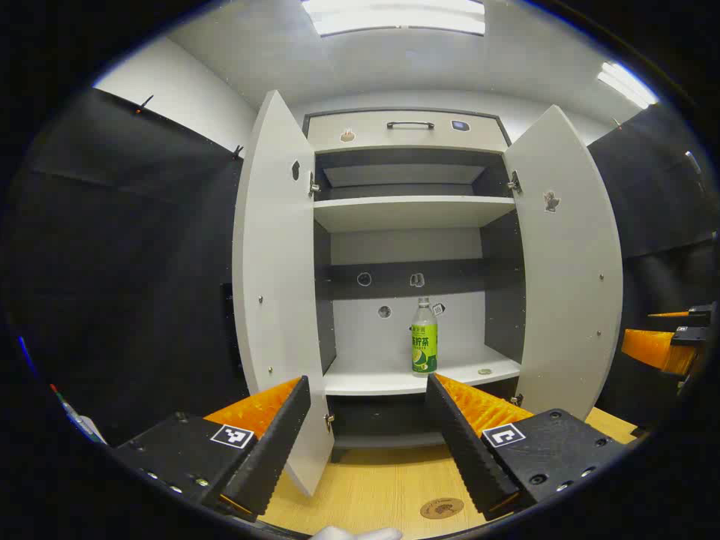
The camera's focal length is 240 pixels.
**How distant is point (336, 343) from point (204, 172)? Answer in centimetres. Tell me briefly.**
approx 91.6cm

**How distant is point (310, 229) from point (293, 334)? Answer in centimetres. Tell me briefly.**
approx 22.1cm

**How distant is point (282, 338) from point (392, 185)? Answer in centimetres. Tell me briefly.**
approx 60.0cm

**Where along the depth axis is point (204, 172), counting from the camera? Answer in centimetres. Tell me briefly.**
It's 77.5cm away.

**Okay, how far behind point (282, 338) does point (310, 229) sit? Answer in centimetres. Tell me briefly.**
15.5cm, approximately.

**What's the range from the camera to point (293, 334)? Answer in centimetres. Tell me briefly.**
About 33.0cm from the camera.

